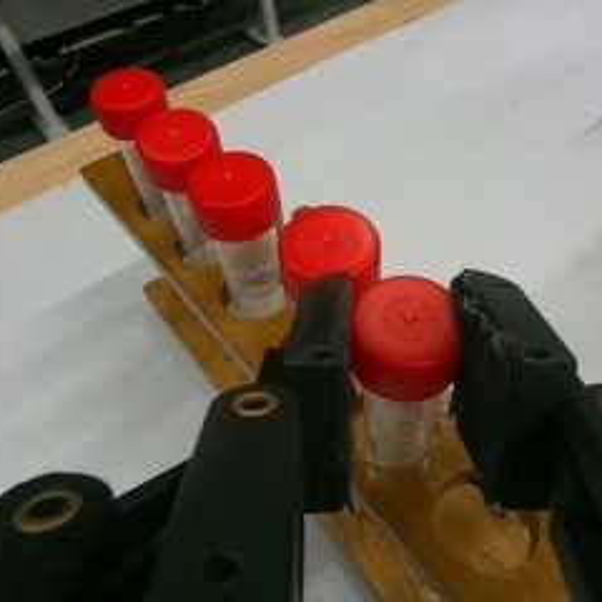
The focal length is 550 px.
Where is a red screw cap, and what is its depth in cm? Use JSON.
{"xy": [234, 194], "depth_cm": 12.6}
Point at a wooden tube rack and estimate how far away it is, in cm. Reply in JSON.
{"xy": [437, 548], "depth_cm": 11.6}
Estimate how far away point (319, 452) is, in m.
0.076
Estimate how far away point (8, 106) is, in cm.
169.3
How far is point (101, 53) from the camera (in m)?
1.885
